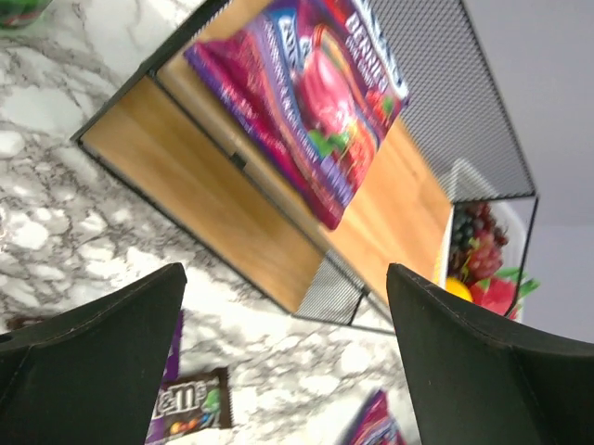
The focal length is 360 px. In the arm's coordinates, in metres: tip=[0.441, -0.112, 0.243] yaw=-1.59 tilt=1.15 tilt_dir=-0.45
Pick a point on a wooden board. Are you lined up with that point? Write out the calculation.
Wooden board: at (143, 136)
Where the gripper would land if lowered straight down: (114, 268)
Gap right in the image ≈ 0.013 m
Gap up in the image ≈ 0.117 m
Image right, in the arm's axes = (cos(yaw), sin(yaw)) = (cos(-1.59), sin(-1.59)) = (-0.019, -1.000)
Image up, in the arm's axes = (-sin(yaw), cos(yaw)) = (1.000, -0.019)
Move = gap right × image right + gap up × image up = 0.013 × (-0.019, -1.000) + 0.117 × (1.000, -0.019) = (0.117, -0.015) m
Target = tip + move = (0.441, -0.112) + (0.117, -0.015) = (0.558, -0.127) m
Length of the move = √(0.117² + (-0.015)²) = 0.118 m
Lined up (within 0.02 m)? 0.118 ≥ 0.02, so no
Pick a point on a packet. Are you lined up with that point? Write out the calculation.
Packet: at (308, 78)
Where the gripper would land if lowered straight down: (114, 268)
Gap right in the image ≈ 0.043 m
Gap up in the image ≈ 0.112 m
Image right, in the arm's axes = (cos(yaw), sin(yaw)) = (cos(-1.59), sin(-1.59)) = (-0.019, -1.000)
Image up, in the arm's axes = (-sin(yaw), cos(yaw)) = (1.000, -0.019)
Move = gap right × image right + gap up × image up = 0.043 × (-0.019, -1.000) + 0.112 × (1.000, -0.019) = (0.111, -0.045) m
Target = tip + move = (0.441, -0.112) + (0.111, -0.045) = (0.552, -0.157) m
Length of the move = √(0.111² + (-0.045)²) = 0.120 m
Lined up (within 0.02 m)? 0.120 ≥ 0.02, so no
